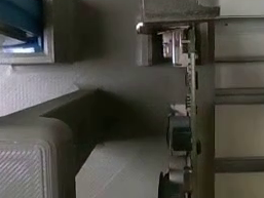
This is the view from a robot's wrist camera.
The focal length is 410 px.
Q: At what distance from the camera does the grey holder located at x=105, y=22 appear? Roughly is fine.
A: Approx. 22 cm.
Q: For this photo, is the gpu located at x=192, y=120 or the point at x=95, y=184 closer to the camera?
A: The gpu located at x=192, y=120.
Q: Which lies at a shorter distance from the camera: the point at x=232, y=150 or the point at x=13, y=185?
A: The point at x=13, y=185.
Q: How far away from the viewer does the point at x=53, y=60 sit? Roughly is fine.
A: Approx. 18 cm.
